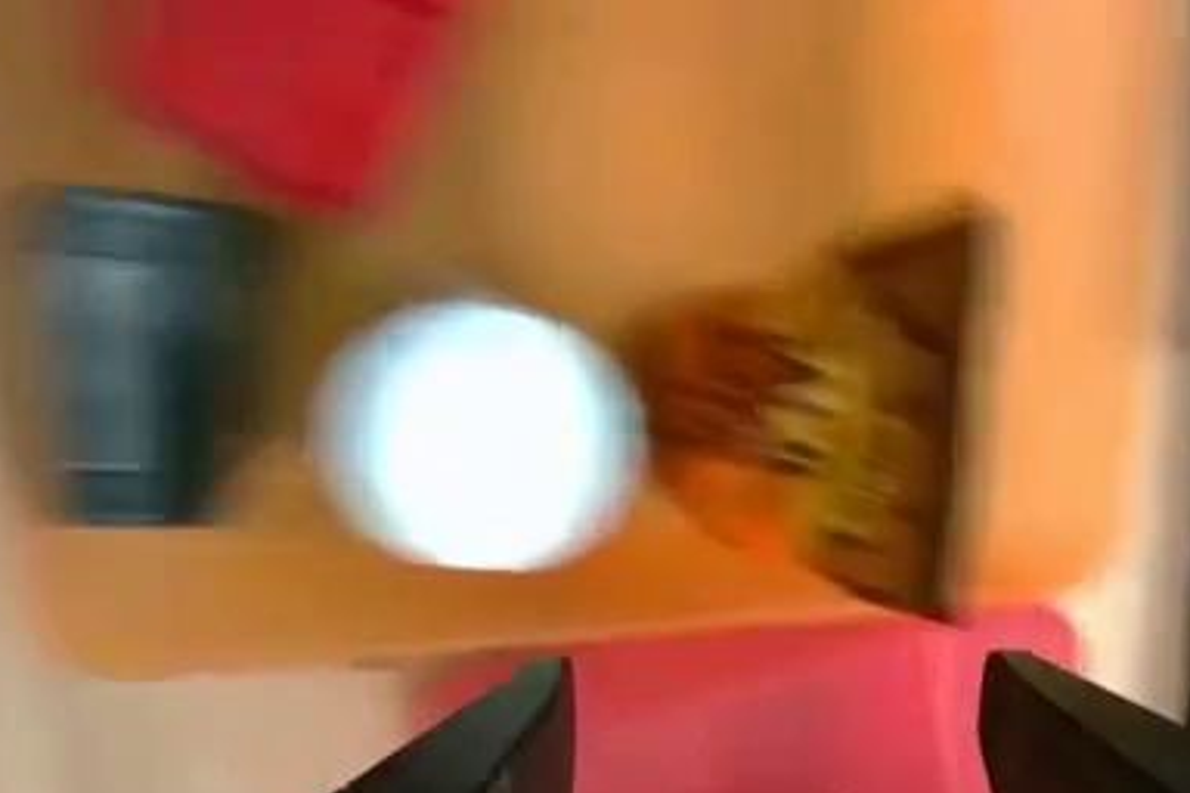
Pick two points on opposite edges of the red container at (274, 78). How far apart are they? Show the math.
True span ≈ 4.8 cm
Opposite edges: (125, 99), (426, 99)
Span in pixels = 426 - 125 = 301 px
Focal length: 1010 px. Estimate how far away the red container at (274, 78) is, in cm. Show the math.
Distance = focal length × true span / span in pixels = 1010 × 4.8 / 301 = 16.1 cm
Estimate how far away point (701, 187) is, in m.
0.272
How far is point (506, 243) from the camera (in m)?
0.262
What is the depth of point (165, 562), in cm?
20.5
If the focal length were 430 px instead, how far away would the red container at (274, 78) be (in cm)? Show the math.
Distance = focal length × true span / span in pixels = 430 × 4.8 / 301 = 6.9 cm
